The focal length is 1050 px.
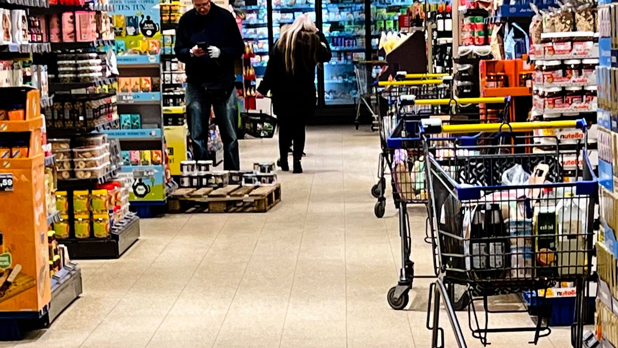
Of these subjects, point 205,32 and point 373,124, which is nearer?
point 205,32

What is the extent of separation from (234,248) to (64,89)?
1654mm

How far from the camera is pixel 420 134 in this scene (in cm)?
479

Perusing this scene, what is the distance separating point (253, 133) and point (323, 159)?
1.83 meters

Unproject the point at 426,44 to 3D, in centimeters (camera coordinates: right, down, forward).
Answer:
(141, -155, 1258)

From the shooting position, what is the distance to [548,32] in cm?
559

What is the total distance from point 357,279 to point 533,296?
1.52m

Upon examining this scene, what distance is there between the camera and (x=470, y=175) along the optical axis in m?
4.49

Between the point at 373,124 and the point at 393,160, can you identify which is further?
the point at 373,124

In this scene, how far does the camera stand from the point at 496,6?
7.65 m

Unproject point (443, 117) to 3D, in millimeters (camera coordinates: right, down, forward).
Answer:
(976, -409, 7606)

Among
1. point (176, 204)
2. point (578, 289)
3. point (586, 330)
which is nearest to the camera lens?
point (578, 289)

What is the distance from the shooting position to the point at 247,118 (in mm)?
14930

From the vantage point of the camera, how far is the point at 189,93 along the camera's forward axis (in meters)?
10.2

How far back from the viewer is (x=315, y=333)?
5327mm

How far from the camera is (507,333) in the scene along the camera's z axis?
204 inches

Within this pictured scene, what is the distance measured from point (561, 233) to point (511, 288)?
0.26 m

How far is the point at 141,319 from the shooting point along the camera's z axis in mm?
5748

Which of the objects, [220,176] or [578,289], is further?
[220,176]

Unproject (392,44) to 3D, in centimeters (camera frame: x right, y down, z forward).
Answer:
(101, -157, 1272)

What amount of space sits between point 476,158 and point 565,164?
109 centimetres

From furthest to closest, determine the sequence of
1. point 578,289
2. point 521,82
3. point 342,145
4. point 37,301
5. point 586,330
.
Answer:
1. point 342,145
2. point 521,82
3. point 37,301
4. point 586,330
5. point 578,289

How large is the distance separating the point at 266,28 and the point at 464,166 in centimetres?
1442
